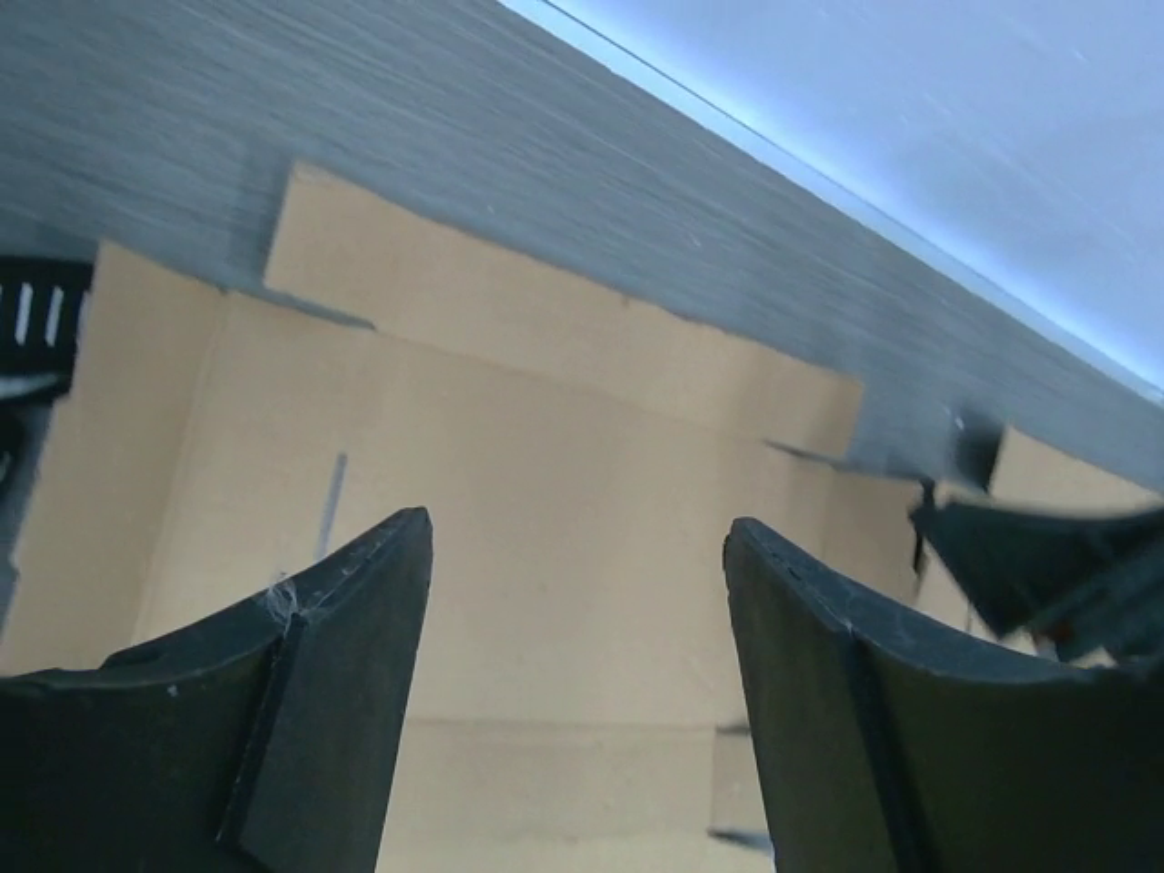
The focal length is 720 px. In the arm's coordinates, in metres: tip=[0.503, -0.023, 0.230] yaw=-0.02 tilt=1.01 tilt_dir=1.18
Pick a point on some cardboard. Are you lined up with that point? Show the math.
Cardboard: at (353, 253)
Going straight down, the gripper lands at: (350, 486)
Offset right in the picture ≈ -0.001 m
Offset up in the picture ≈ 0.109 m
Picture right, in the arm's axes = (cos(yaw), sin(yaw)) = (cos(-0.02), sin(-0.02)) = (1.000, -0.020)
Picture up, in the arm's axes = (-sin(yaw), cos(yaw)) = (0.020, 1.000)
Move = offset right × picture right + offset up × picture up = -0.001 × (1.000, -0.020) + 0.109 × (0.020, 1.000) = (0.001, 0.109) m
New position = tip + move = (0.503, -0.023) + (0.001, 0.109) = (0.504, 0.086) m
Distance to move = √(0.001² + 0.109²) = 0.109 m
Lined up (within 0.02 m)? 0.109 ≥ 0.02, so no
